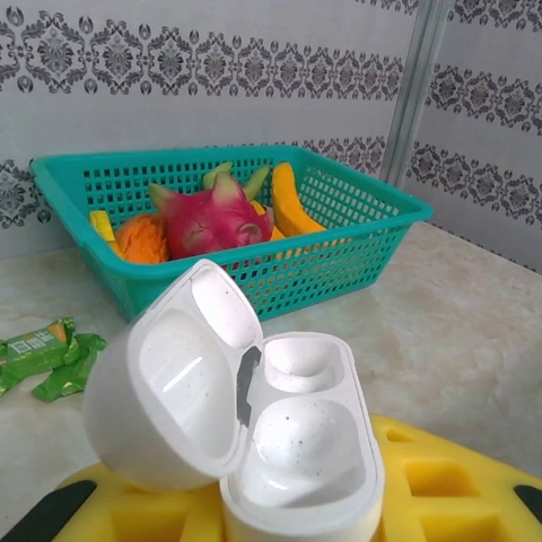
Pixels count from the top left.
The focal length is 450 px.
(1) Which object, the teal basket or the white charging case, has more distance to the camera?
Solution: the teal basket
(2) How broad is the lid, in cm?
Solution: 2.3cm
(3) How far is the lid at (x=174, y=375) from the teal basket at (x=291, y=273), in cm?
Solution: 34.6cm
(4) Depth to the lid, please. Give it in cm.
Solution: 6.0cm
